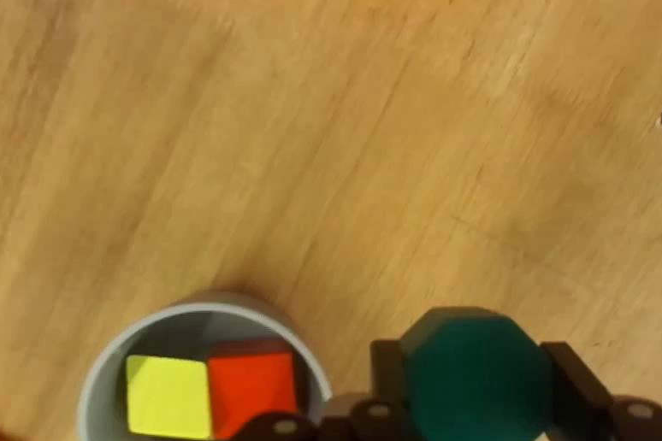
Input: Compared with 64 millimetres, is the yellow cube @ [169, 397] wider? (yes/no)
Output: no
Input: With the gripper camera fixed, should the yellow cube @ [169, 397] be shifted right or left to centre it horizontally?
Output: right
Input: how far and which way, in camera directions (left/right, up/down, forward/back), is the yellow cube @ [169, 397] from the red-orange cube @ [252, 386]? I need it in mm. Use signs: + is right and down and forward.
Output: [-30, 4, -5]
